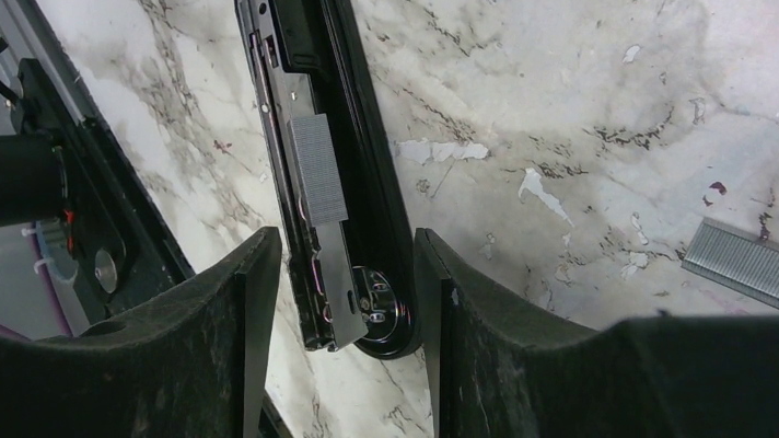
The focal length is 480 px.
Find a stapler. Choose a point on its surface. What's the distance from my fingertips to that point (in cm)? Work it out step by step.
Where the fingertips would meet: at (349, 238), depth ≈ 14.9 cm
Stapler: at (341, 207), depth ≈ 16.1 cm
Forward = object depth - fingertip depth = 16.1 - 14.9 = 1.2 cm
Right of the fingertips ≈ -0.3 cm
Down from the fingertips ≈ -0.9 cm
Distance = √(forward² + right² + down²) = √(1.2² + (-0.3)² + (-0.9)²) = 1.5 cm
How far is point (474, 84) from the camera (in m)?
0.151
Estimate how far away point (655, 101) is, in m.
0.121
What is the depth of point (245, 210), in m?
0.232
